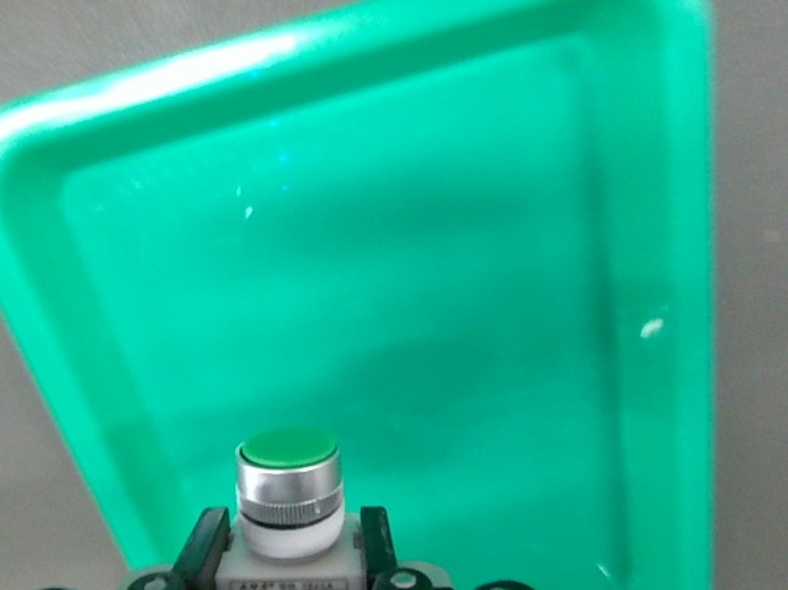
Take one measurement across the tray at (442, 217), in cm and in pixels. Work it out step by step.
Real size ≈ 27.3 cm
Edges: (10, 333), (712, 333)
Size in the image = 712 − 10 = 702 px
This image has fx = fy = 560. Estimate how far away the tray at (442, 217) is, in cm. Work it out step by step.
Depth = focal length × real size / size in the image = 560 × 27.3 / 702 = 21.8 cm
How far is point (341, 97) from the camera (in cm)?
20.9
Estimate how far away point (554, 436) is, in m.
0.27
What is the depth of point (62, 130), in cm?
18.7
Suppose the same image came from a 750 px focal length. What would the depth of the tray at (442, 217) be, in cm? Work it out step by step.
Depth = focal length × real size / size in the image = 750 × 27.3 / 702 = 29.2 cm
